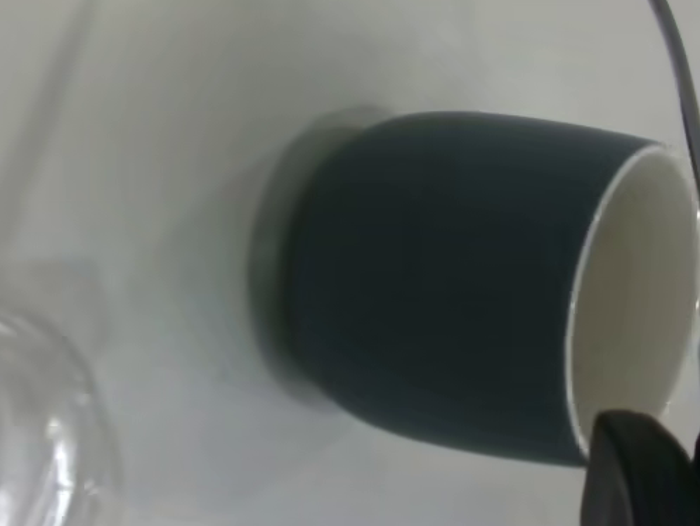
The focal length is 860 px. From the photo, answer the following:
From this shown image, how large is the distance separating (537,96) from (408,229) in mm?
161

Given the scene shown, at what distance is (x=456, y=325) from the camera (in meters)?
0.20

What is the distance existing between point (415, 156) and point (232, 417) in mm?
89

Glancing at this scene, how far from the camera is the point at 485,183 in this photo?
0.667 feet

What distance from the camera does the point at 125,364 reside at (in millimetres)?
213

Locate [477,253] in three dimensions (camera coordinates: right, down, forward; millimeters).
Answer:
(29, -2, 197)

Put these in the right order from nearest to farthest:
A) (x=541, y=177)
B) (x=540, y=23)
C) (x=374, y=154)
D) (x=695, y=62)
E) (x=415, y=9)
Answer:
1. (x=541, y=177)
2. (x=374, y=154)
3. (x=415, y=9)
4. (x=540, y=23)
5. (x=695, y=62)

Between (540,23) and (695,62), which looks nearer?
(540,23)

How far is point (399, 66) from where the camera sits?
0.922 feet

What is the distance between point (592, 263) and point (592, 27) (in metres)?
0.16

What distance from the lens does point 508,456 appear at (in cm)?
22.1

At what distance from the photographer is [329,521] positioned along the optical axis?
0.918 ft

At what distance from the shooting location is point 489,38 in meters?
0.32

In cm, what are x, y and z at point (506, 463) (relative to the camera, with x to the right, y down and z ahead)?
(6.6, 8.5, 36.5)

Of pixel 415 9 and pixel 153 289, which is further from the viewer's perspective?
pixel 415 9

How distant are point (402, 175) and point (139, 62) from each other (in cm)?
6.9

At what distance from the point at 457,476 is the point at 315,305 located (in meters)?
0.14

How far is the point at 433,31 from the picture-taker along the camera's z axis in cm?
29.2

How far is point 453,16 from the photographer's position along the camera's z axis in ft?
0.98

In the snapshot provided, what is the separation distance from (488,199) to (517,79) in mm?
149

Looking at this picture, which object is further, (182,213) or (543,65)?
(543,65)

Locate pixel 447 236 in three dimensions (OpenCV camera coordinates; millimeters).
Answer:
(23, -6, 203)

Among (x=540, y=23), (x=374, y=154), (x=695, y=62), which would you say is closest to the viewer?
(x=374, y=154)
